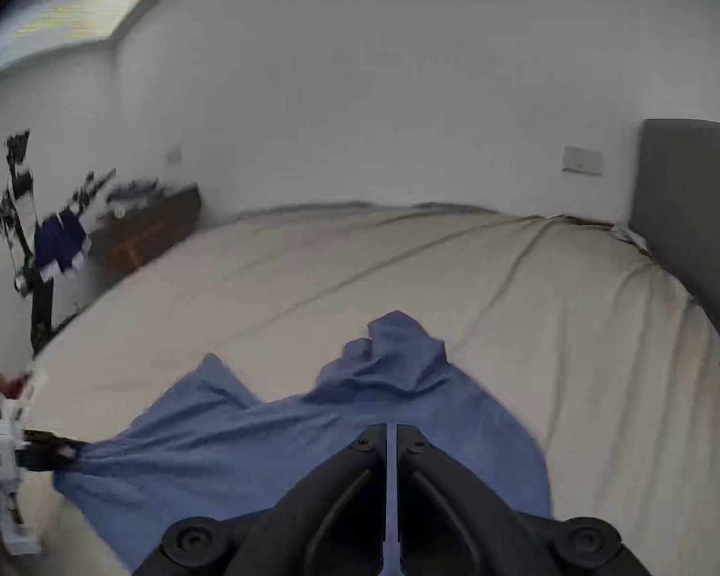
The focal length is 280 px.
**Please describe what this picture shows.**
A black two-fingered gripper is positioned above a piece of blue fabric on a surface covered with a wrinkled beige cloth, while another gripper grasps the fabric at the left.

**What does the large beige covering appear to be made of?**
Woven fabric

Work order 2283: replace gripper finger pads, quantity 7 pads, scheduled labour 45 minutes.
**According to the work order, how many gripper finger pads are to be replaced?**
The work order specifies 7 pads.

**Now find how far pixel column 623, row 358 is from the shirt at column 278, row 435. (Unit: inches)**
Approximately 19.8 inches.

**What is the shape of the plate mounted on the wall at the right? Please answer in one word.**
Rectangular

**Let me check the distance from pixel column 633, row 320 to pixel column 263, row 146. (Unit: inches)**
Approximately 60.6 inches.

